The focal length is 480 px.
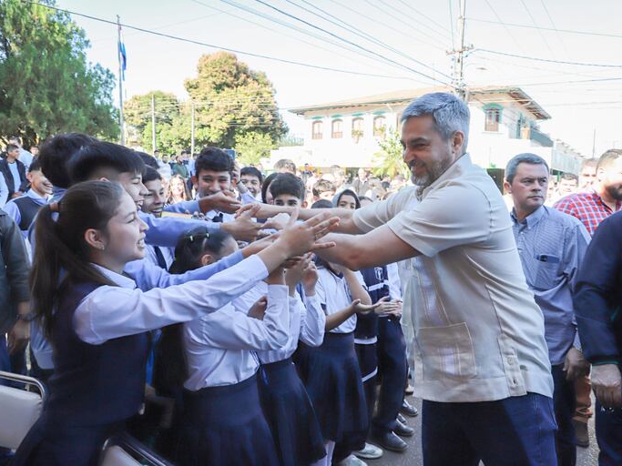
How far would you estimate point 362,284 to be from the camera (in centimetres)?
363

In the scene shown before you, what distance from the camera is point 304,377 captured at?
3.18 meters

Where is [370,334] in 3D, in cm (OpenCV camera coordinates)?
(46, 78, 368)

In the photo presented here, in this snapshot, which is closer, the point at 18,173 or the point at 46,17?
the point at 18,173

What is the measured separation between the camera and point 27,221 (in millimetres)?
4587

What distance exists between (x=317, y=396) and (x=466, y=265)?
1670 mm

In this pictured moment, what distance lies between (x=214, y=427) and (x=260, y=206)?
46.5 inches

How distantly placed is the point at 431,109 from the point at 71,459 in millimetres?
1853

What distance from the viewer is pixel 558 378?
118 inches

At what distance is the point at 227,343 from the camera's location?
2.05 metres

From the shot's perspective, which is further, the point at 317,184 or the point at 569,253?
the point at 317,184

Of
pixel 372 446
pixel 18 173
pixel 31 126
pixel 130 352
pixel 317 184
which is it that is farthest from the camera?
pixel 31 126

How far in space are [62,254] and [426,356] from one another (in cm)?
147

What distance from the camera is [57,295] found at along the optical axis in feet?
5.76

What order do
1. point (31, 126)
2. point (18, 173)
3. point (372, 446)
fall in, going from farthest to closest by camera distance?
point (31, 126) → point (18, 173) → point (372, 446)

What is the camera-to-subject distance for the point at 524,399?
73.0 inches

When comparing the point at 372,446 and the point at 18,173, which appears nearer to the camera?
the point at 372,446

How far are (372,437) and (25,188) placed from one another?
8.31 meters

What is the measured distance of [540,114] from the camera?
1395 inches

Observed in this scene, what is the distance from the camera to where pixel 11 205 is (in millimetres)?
4605

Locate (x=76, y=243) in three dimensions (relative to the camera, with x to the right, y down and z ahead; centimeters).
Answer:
(-89, 4, 182)

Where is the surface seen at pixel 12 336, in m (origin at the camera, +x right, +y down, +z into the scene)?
(-2.04, 0.70, 3.28)

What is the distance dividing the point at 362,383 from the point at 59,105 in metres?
19.4
